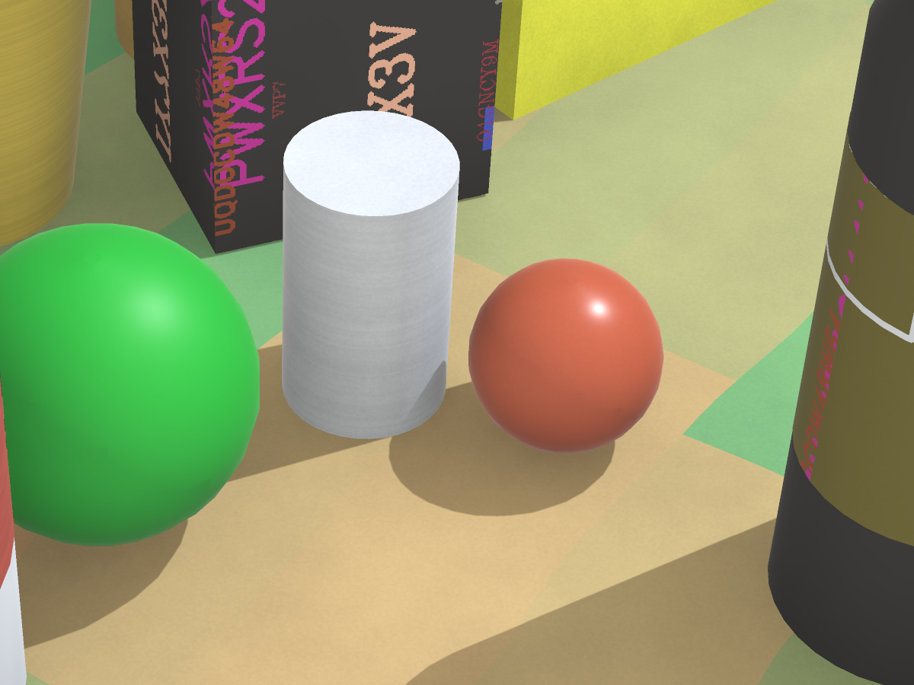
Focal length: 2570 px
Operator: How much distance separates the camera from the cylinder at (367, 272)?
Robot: 21.3 in
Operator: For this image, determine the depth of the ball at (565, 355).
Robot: 21.4 in
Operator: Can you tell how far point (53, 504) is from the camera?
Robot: 20.0 in
